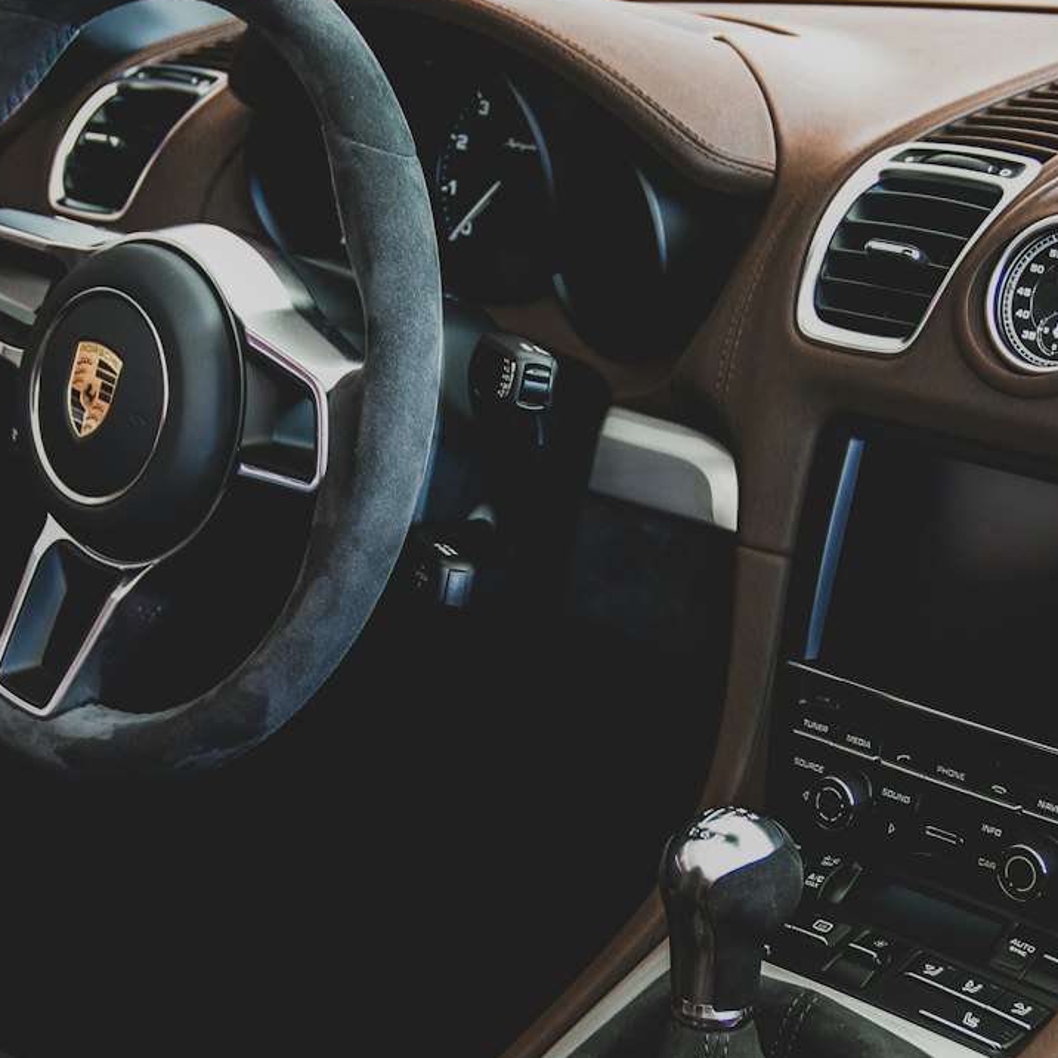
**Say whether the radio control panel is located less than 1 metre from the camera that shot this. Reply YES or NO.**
NO

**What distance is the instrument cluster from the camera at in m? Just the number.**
1.54

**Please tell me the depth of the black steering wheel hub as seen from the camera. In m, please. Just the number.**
1.32

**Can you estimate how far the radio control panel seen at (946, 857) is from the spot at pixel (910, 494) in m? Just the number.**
0.16

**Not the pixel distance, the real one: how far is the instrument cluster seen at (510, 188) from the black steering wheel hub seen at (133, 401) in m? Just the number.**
0.30

